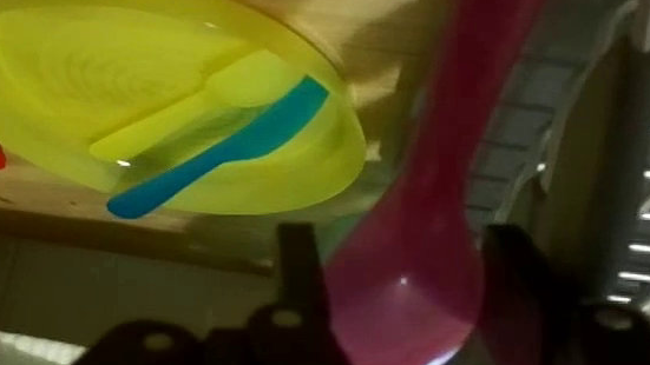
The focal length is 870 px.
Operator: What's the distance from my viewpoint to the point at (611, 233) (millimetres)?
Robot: Approx. 154 millimetres.
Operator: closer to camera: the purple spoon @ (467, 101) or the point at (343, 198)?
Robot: The purple spoon @ (467, 101).
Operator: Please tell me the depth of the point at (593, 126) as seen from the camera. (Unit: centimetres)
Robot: Approx. 16.9 centimetres.
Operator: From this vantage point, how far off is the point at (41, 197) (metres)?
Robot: Approx. 0.531 metres.
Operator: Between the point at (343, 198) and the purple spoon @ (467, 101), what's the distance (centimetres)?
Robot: Approx. 29.3 centimetres.
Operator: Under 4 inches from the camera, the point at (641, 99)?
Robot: No.
